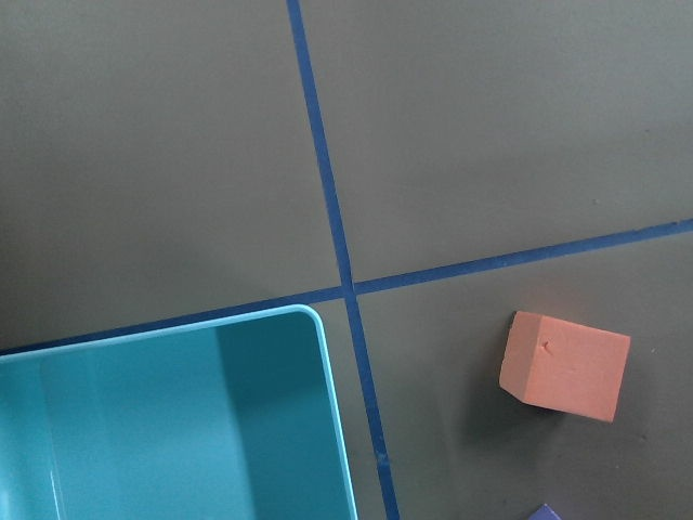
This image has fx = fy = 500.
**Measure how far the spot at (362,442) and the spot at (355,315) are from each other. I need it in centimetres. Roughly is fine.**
Estimated: 10 cm.

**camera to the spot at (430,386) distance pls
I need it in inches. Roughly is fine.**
The spot at (430,386) sits about 16 in away.

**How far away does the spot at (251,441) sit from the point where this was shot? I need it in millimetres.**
Close to 395 mm.

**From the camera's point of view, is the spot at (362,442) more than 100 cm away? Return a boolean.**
false

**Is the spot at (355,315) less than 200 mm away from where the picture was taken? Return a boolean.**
false

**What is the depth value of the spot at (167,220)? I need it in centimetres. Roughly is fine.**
I'd say 40 cm.

